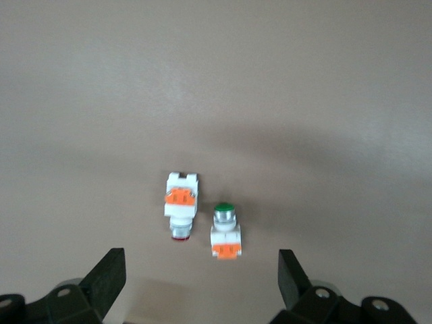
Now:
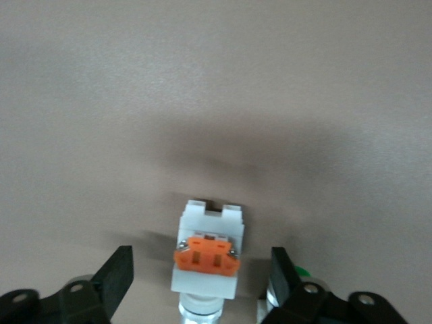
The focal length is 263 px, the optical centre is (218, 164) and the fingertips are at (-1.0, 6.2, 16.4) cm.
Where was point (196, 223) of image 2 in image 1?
[174, 183]
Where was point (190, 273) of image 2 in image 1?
[173, 205]
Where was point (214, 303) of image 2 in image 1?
[186, 219]
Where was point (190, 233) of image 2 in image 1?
[171, 187]
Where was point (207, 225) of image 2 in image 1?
[180, 183]
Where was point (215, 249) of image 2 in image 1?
[184, 193]
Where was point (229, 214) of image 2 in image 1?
[190, 178]
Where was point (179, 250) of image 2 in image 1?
[167, 195]
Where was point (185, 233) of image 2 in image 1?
[169, 187]
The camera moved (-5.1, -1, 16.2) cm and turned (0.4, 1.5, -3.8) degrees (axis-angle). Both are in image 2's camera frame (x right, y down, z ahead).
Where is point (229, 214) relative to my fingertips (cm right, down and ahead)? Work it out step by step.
Same point in image 1: (190, 178)
Lens distortion: small
With the camera's turn undone = (190, 178) rotated by (-0.4, -1.5, 3.8) degrees = (182, 178)
Shift in x = 182 - 229 = -47 px
Pixels from centre = 182 - 218 = -36 px
Depth = (focal length × move right - pixels from centre × move ahead) / shift = (263 × (-5.1) - (-36) × 16.2) / (-47) = (-1341.3 - (-583.2)) / (-47) = -758.1 / (-47) = 16.1 cm
Right of the camera = (x - centre x) × depth / focal length = (229 - 218) × 16.1 / 263 = 0.7 cm
Down from the camera = (y - centre y) × depth / focal length = (214 - 164) × 16.1 / 263 = 3.1 cm
Offset = (right, down, depth) - fingertips = (0.7, 3.1, 16.1) - (-1.0, 6.2, 16.4) = (1.7, -3.1, -0.3) cm
Between the fingers? no
